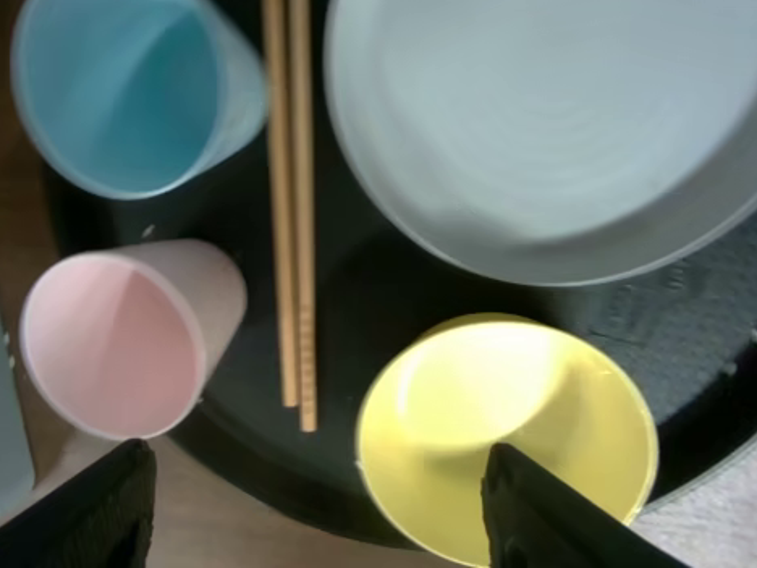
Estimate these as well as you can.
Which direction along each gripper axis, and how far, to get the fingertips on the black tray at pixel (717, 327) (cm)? right 18.0 cm; down 4.8 cm; forward 13.3 cm
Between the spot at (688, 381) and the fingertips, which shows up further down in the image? the fingertips
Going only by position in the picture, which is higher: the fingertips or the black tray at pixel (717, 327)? the black tray at pixel (717, 327)
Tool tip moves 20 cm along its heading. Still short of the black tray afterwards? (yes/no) no
